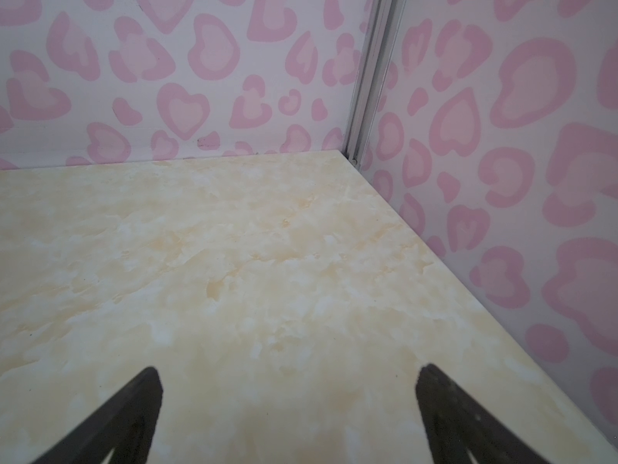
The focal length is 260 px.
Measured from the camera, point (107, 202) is 29 centimeters away.
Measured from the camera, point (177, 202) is 31 centimeters away.
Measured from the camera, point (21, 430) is 14 centimeters away.
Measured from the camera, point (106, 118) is 35 centimeters away.
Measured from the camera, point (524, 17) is 26 centimeters away.
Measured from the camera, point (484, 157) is 31 centimeters away.
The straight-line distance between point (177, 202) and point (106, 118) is 18 centimeters.
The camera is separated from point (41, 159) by 34 centimeters.
